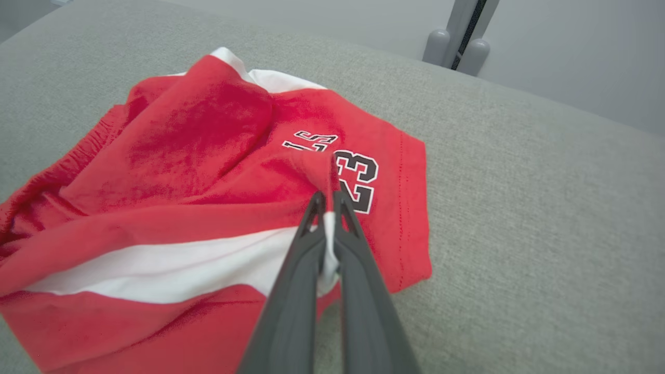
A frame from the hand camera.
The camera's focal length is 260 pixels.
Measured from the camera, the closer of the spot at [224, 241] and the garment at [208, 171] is the spot at [224, 241].
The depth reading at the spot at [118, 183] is 138 mm.
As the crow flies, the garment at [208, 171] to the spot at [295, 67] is 149 mm.
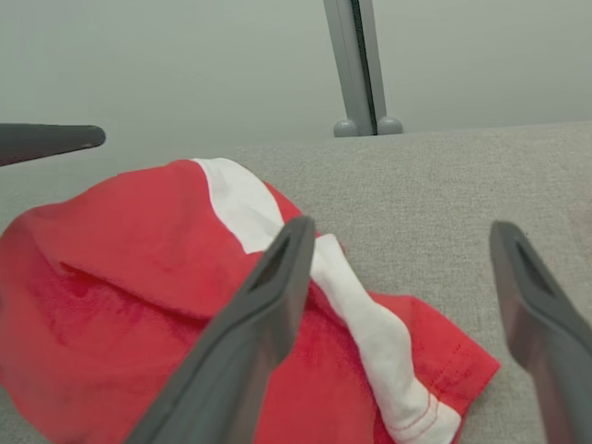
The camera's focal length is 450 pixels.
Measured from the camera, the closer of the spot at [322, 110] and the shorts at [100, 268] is the shorts at [100, 268].
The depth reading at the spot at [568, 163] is 300 mm.
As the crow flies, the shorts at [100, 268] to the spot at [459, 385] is 164 mm.
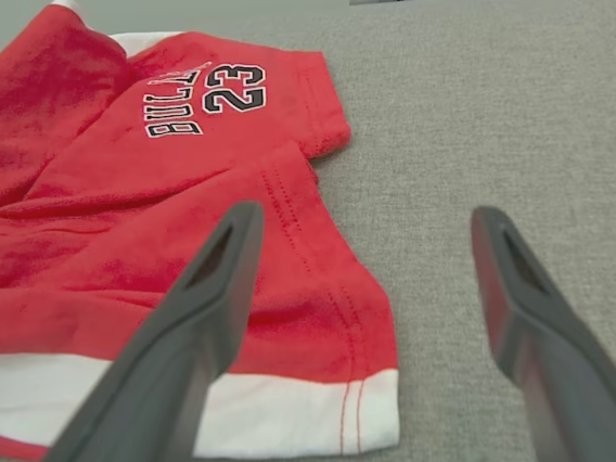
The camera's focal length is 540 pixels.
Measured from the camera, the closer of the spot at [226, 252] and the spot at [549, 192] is the spot at [226, 252].
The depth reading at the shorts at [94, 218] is 241 mm.
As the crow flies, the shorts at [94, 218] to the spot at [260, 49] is 136 mm.
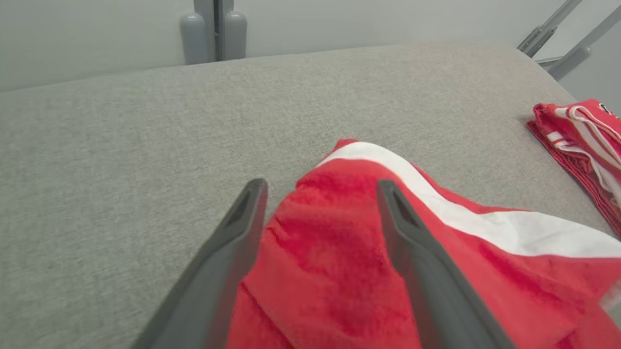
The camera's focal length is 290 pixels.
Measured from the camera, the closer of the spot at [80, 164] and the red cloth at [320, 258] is the red cloth at [320, 258].
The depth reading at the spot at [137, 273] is 155 mm.
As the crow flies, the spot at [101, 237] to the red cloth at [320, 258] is 124 mm.
